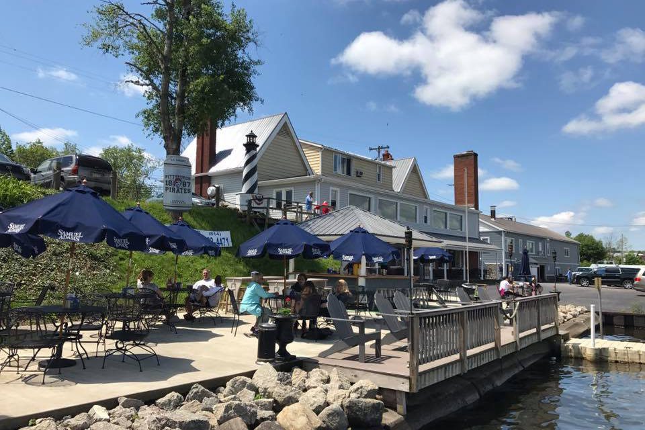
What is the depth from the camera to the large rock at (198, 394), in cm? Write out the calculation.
Edge pixels: (186, 396), (215, 395)
Physical size parallel to the image plane ≈ 38.4 cm
Apparent size = √((215 - 186)² + (396 - 395)²) = 29 px
Focal length ≈ 480 px
Distance from the camera = focal length · physical size / apparent size = 480 · 38.4 / 29 = 635.6 cm
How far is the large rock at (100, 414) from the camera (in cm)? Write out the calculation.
Edge pixels: (88, 414), (109, 414)
Physical size parallel to the image plane ≈ 22.1 cm
Apparent size = 109 - 88 = 21 px
Distance from the camera = focal length · physical size / apparent size = 480 · 22.1 / 21 = 505.1 cm
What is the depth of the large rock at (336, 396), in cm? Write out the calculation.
Edge pixels: (326, 395), (349, 395)
Physical size parallel to the image plane ≈ 32.1 cm
Apparent size = 349 - 326 = 23 px
Distance from the camera = focal length · physical size / apparent size = 480 · 32.1 / 23 = 669.9 cm
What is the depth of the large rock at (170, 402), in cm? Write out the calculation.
Edge pixels: (159, 408), (181, 395)
Physical size parallel to the image plane ≈ 32.5 cm
Apparent size = √((181 - 159)² + (408 - 395)²) = 26 px
Distance from the camera = focal length · physical size / apparent size = 480 · 32.5 / 26 = 600.0 cm
